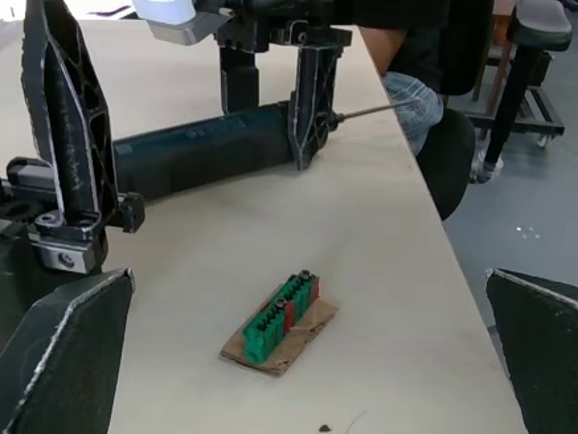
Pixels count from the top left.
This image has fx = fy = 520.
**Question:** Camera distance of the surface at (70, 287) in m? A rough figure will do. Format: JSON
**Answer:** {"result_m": 0.08}

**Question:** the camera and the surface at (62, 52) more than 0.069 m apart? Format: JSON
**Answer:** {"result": true}

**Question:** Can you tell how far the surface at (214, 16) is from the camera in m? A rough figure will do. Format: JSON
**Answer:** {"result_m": 0.27}

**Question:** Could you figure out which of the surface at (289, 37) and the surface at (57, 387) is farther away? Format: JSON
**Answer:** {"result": "surface at (289, 37)"}

